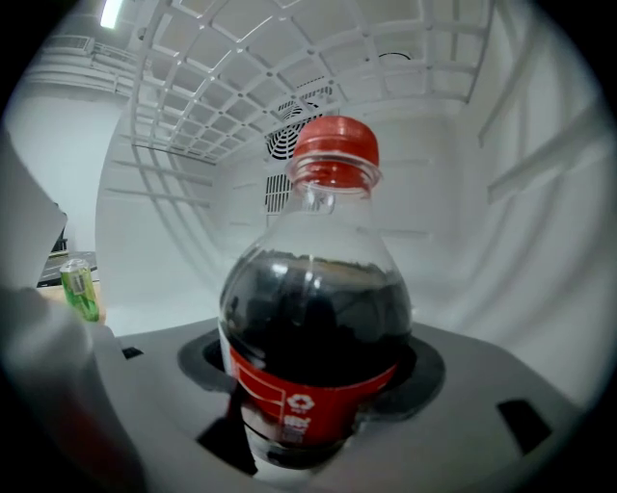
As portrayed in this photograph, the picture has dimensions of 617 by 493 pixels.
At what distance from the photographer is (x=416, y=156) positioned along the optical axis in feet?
0.32

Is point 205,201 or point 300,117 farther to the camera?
point 205,201

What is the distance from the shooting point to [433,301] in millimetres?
95

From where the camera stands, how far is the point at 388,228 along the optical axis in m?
0.11

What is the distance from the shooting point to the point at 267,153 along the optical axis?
172 mm

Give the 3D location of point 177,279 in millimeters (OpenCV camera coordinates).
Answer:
(-226, 63, 193)

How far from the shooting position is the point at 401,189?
106 millimetres

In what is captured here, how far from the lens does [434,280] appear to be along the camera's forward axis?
0.10 metres

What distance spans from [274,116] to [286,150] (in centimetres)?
4.0

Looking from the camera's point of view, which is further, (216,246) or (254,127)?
(216,246)

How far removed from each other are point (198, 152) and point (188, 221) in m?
0.12

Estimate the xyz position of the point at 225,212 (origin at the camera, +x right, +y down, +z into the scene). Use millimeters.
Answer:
(-149, -54, 231)

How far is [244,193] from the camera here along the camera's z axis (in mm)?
202

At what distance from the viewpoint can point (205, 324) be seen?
3.57 inches

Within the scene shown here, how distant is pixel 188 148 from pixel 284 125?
6.66 inches

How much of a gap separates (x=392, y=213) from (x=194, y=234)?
0.29m

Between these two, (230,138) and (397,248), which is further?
(230,138)

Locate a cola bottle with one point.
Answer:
[314,326]
